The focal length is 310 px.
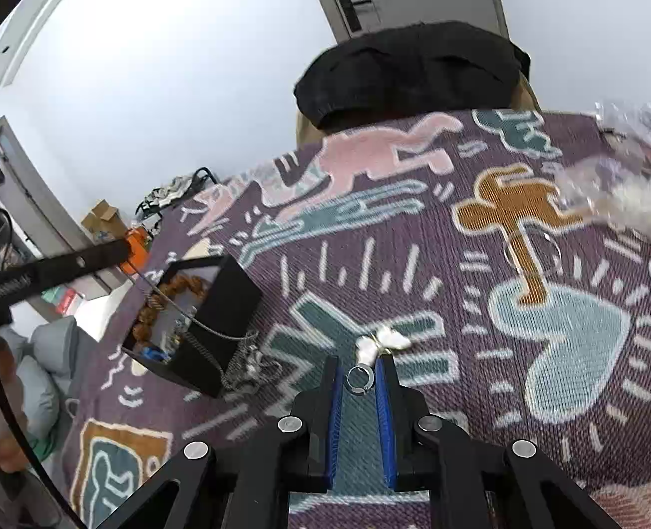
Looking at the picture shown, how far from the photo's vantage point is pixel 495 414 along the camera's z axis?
0.476ft

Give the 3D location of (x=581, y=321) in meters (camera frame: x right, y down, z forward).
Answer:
(0.175, 0.036, 0.154)

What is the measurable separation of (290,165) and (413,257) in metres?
0.283

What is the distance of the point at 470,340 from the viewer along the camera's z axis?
0.612 ft

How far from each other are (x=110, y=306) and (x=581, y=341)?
2.997m

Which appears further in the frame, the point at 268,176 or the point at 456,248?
the point at 268,176

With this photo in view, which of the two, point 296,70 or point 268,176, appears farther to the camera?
point 296,70

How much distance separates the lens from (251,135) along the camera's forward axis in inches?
66.36

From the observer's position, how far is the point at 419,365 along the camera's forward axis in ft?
0.624

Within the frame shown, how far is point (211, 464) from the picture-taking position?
6.1cm

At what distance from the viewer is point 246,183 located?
49.4cm

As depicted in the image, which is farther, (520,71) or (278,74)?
(278,74)

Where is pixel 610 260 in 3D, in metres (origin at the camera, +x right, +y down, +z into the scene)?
(0.229, -0.009, 0.170)

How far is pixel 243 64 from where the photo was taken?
53.99 inches

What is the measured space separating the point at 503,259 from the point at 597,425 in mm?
149

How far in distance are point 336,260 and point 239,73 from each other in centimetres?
160.8

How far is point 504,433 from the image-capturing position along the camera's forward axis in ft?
0.442

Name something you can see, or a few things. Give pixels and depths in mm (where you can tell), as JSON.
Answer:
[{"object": "thin bangle", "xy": [534, 253]}, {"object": "tabletop", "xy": [576, 393], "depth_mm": 127}, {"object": "small silver ring", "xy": [359, 379]}, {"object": "black box", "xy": [232, 303], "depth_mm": 265}, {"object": "white butterfly clip", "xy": [384, 341], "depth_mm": 209}]
